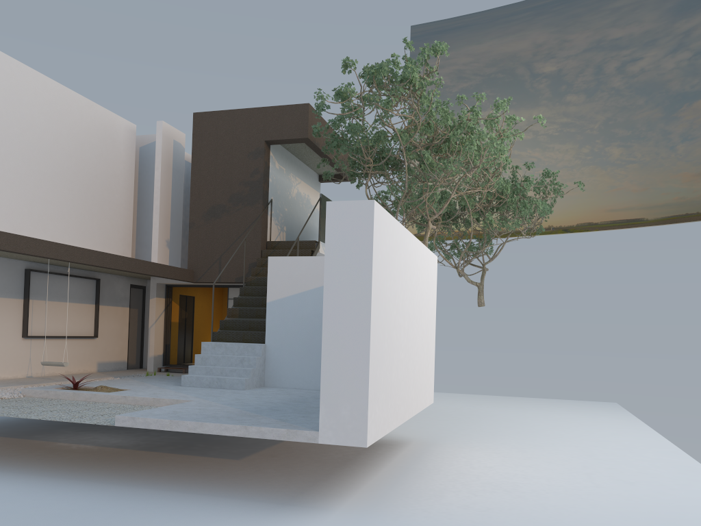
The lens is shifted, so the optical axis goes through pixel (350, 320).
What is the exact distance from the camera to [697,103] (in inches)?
738

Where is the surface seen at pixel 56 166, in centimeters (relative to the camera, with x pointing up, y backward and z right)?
(304, -1197, -582)

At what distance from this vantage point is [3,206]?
35.4ft

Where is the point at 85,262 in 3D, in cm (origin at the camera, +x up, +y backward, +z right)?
(96, -1005, -440)

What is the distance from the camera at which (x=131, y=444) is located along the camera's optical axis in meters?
8.84

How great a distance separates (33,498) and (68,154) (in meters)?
8.55

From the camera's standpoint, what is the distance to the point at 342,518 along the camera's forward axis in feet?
18.4

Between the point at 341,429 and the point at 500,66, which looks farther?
the point at 500,66

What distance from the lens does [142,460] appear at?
777 centimetres

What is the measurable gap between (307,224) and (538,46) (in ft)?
42.8

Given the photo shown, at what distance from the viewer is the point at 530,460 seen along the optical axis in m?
8.54

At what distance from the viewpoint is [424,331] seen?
8.76m

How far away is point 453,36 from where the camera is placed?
2398 centimetres

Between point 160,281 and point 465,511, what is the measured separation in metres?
10.0

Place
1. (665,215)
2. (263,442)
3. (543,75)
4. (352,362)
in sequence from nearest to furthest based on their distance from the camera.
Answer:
(352,362) < (263,442) < (665,215) < (543,75)

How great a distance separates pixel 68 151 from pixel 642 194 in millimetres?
17105

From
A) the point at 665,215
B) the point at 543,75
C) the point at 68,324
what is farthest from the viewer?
the point at 543,75

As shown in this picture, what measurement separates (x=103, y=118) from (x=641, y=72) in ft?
55.6

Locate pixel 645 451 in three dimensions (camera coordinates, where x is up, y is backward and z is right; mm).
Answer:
(-2070, -9517, 4641)

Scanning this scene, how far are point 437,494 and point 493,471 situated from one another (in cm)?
153

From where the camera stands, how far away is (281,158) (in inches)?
542

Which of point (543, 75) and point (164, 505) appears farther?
point (543, 75)

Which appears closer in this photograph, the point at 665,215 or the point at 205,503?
the point at 205,503
